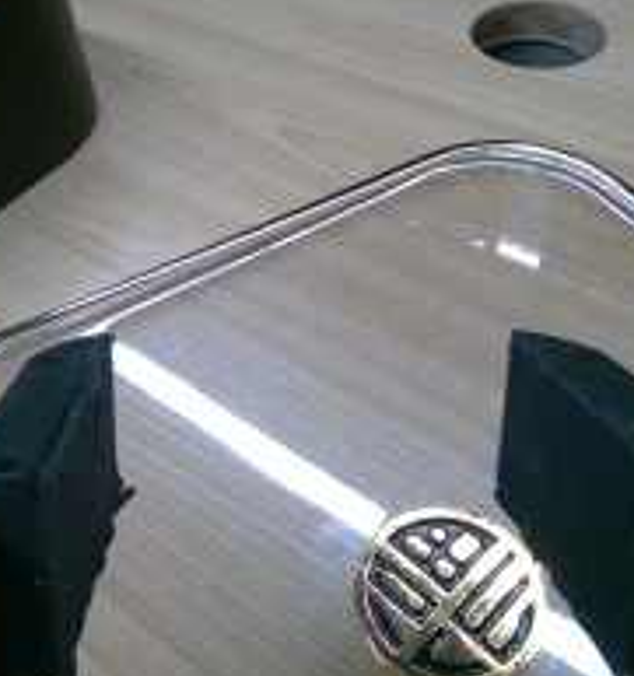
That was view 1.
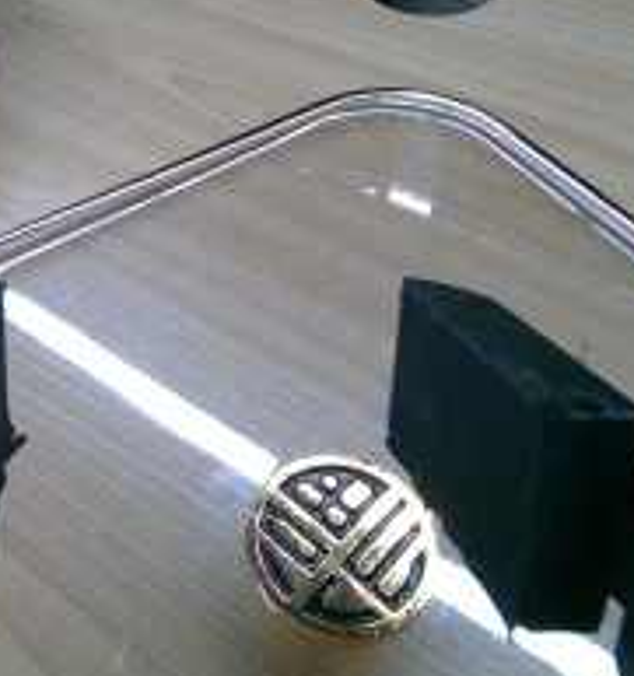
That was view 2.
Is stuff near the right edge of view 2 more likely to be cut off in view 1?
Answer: yes
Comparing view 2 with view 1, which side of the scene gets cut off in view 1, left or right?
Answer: right
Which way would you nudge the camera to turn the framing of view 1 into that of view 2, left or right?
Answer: right
